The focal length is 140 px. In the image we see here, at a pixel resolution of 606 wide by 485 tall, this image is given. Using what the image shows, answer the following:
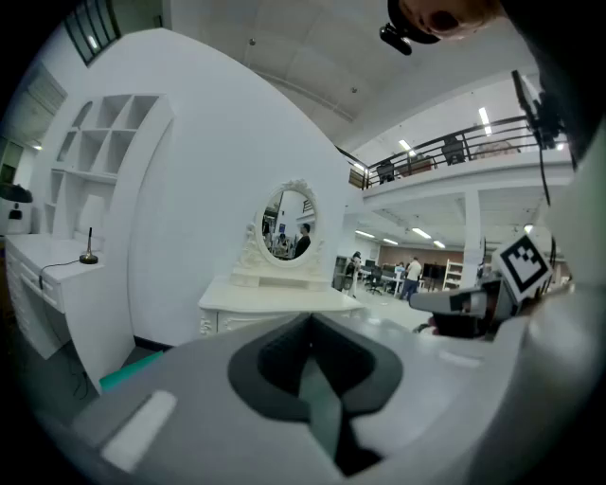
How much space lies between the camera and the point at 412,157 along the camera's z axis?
2457 mm

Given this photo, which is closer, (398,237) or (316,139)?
(316,139)

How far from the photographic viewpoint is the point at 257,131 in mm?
949

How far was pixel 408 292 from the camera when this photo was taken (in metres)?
4.561

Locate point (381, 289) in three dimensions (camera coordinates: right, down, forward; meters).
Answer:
(3.113, 1.958, 5.487)

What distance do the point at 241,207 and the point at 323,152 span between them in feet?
2.988

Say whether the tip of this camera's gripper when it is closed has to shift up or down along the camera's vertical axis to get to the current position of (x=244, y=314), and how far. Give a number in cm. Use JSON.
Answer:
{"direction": "down", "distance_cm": 27.5}

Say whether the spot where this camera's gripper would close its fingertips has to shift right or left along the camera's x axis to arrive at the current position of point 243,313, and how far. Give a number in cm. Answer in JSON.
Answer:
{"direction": "left", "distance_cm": 29.7}

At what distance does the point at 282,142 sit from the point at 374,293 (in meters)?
5.513

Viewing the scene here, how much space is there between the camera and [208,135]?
0.797 m

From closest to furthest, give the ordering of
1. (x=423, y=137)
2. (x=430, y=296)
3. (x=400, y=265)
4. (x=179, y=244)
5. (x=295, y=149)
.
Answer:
(x=430, y=296) → (x=179, y=244) → (x=295, y=149) → (x=423, y=137) → (x=400, y=265)

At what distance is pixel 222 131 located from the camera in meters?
0.838

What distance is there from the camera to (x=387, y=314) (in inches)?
116.66

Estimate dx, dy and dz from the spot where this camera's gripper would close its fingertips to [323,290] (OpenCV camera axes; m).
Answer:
(0.126, 0.338, 1.033)

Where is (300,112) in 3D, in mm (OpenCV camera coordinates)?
(-64, -1277, 1105)

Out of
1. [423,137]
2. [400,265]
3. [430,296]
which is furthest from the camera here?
[400,265]

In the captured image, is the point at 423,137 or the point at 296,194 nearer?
the point at 296,194

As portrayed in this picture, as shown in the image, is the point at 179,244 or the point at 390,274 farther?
the point at 390,274

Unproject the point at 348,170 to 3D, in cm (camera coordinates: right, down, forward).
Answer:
(43.9, -76.9, 137.8)

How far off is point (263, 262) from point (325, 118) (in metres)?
5.390

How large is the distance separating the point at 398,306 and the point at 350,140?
18.231ft

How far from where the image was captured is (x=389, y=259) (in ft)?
18.898

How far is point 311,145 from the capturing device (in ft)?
3.833

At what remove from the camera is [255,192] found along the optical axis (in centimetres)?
98.4

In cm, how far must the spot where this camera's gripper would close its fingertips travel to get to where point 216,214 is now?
102.6

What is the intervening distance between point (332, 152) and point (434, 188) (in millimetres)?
2062

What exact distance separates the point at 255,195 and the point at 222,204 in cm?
24.4
